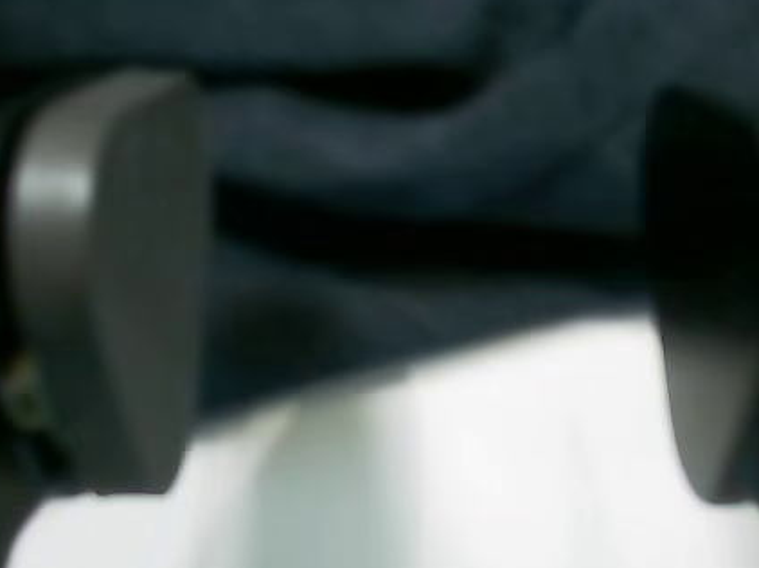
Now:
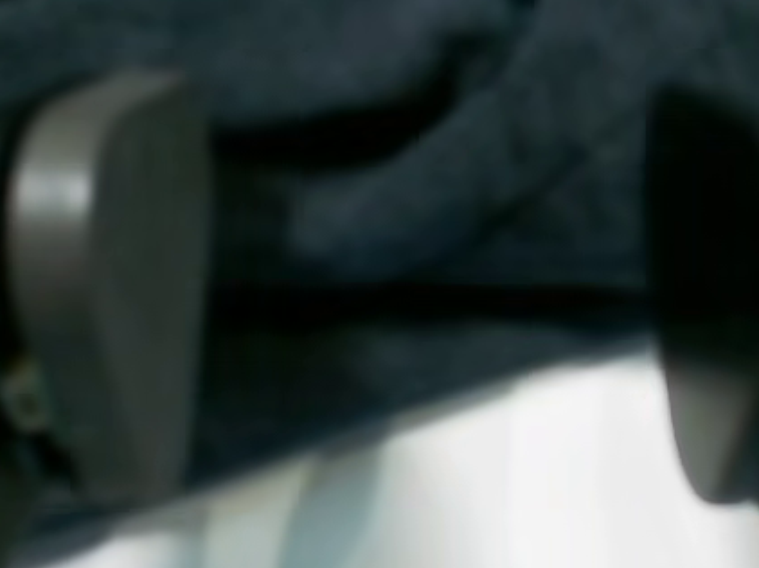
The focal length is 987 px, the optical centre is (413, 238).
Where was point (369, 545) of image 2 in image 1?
[401, 461]
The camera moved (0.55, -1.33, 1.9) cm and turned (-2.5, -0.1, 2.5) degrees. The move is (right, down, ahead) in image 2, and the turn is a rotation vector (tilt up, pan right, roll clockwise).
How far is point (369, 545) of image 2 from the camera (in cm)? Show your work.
In image 1: (401, 461)
Lens distortion: small
Without the rotation = (401, 461) rotated by (2.5, 0.1, -2.5) degrees = (412, 416)
Disparity in y = 416 - 545 = -129 px
Pixels from centre = 416 - 238 = 178 px
Depth = (focal length * move down - pixels from centre * move ahead) / disparity = (987 * (-1.33) - 178 * 1.9) / (-129) = (-1312.71 - 338.2) / (-129) = -1650.91 / (-129) = 12.8 cm
